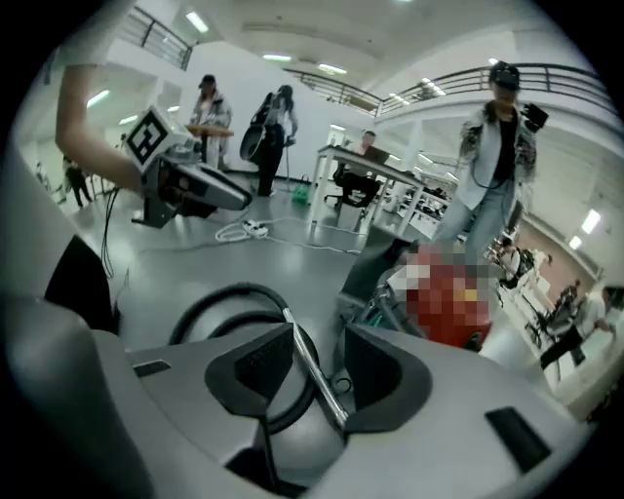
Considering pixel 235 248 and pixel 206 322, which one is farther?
pixel 235 248

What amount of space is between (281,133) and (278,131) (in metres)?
0.045

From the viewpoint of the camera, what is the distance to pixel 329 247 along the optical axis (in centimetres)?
114.5

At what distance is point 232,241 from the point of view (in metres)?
0.868

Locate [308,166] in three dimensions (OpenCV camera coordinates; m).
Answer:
(-0.202, -2.119, 3.339)

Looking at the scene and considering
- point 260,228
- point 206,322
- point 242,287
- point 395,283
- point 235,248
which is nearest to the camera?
point 395,283

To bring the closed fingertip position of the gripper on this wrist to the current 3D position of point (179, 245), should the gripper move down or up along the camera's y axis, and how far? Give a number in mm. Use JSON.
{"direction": "up", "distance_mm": 93}

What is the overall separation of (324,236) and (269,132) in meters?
1.352

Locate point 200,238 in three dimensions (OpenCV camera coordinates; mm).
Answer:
(-738, -87, 793)

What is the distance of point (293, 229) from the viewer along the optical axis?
49.11 inches

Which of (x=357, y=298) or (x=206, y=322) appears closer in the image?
(x=206, y=322)

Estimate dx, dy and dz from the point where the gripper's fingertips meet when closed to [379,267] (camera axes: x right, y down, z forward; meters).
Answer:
(0.230, 0.002, 0.393)

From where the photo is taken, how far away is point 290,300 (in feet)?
2.071

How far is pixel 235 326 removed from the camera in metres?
0.459

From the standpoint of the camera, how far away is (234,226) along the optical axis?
3.305ft

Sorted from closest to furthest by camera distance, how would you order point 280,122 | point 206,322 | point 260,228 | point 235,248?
1. point 206,322
2. point 235,248
3. point 260,228
4. point 280,122

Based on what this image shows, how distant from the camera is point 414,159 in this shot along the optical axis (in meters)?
2.631

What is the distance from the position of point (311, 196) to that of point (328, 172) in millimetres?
840

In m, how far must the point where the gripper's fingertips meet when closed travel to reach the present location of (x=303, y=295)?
0.595

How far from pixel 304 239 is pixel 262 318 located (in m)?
0.733

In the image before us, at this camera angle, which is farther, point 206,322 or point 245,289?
point 245,289

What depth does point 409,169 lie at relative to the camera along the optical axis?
8.995ft

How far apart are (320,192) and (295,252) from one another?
0.708 meters

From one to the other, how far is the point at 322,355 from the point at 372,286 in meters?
0.318

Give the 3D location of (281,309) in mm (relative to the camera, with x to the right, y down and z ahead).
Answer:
(-137, 223, 542)

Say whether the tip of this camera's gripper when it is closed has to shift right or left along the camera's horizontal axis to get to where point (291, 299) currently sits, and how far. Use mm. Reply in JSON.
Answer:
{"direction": "left", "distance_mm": 108}

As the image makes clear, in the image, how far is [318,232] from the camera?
4.361 ft
